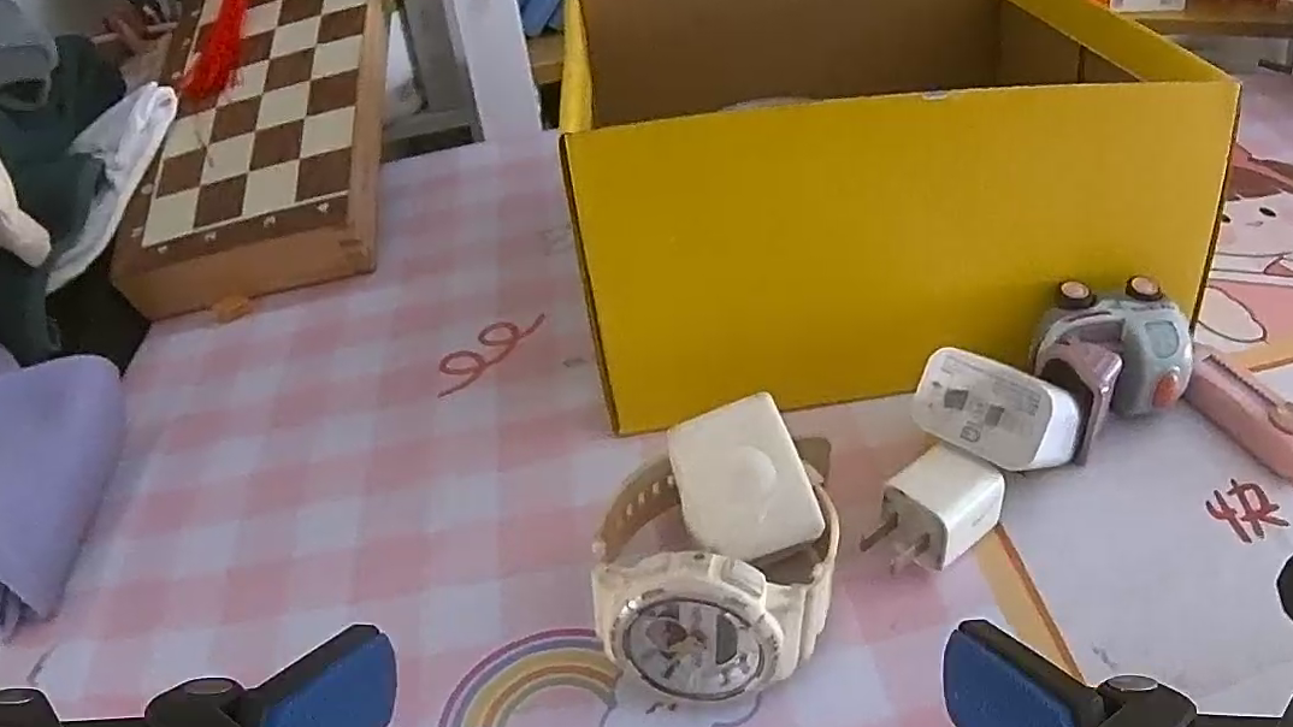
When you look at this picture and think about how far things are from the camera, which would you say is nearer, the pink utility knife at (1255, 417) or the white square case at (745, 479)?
The white square case is nearer the lens.
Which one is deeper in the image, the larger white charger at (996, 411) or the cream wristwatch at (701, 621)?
The larger white charger is more distant.
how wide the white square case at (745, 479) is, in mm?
Close to 34mm.
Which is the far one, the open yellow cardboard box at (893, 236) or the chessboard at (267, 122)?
Farther: the chessboard
